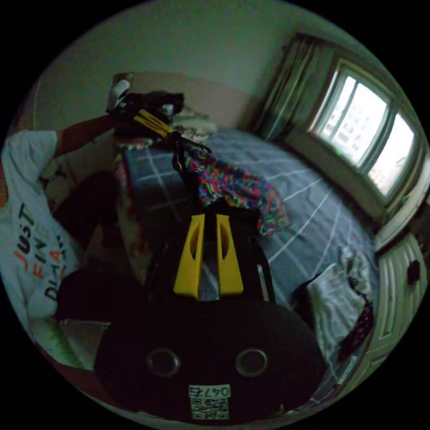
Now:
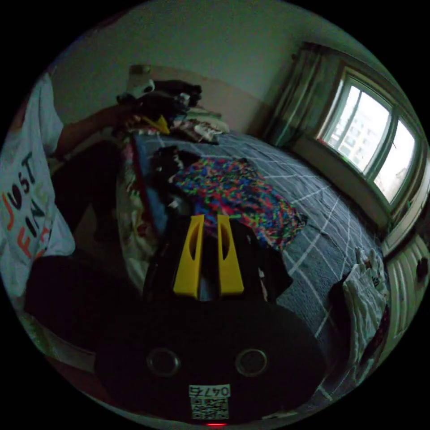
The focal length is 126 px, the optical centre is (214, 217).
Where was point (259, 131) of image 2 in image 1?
[249, 126]
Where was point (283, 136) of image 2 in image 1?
[274, 130]
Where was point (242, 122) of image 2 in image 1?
[231, 118]
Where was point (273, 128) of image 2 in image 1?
[263, 122]
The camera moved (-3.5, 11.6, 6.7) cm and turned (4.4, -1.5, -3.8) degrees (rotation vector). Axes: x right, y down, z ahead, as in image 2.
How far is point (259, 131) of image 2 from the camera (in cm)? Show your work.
In image 1: (249, 126)
Lens distortion: too large to triangulate
Estimated depth ≈ 207.0 cm
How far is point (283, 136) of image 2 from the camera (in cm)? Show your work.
In image 1: (274, 130)
Lens distortion: too large to triangulate
Estimated depth ≈ 180.8 cm
